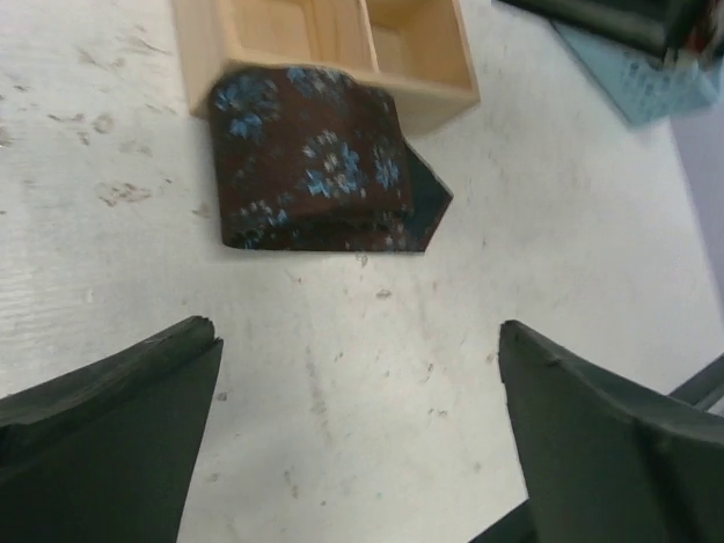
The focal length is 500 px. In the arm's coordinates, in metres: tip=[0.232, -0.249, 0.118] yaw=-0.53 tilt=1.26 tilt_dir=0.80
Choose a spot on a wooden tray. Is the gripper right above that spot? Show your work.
Wooden tray: at (394, 34)
Where the gripper would land: (221, 359)
Offset right in the picture ≈ 0.094 m
Offset up in the picture ≈ 0.229 m
Picture right, in the arm's axes = (cos(yaw), sin(yaw)) = (cos(-0.53), sin(-0.53)) = (0.863, -0.506)
Picture up, in the arm's axes = (-sin(yaw), cos(yaw)) = (0.506, 0.863)
Move = offset right × picture right + offset up × picture up = 0.094 × (0.863, -0.506) + 0.229 × (0.506, 0.863) = (0.197, 0.150) m
Target = tip + move = (0.232, -0.249) + (0.197, 0.150) = (0.429, -0.099) m
Length of the move = √(0.197² + 0.150²) = 0.248 m
Lined up (within 0.02 m)? 0.248 ≥ 0.02, so no
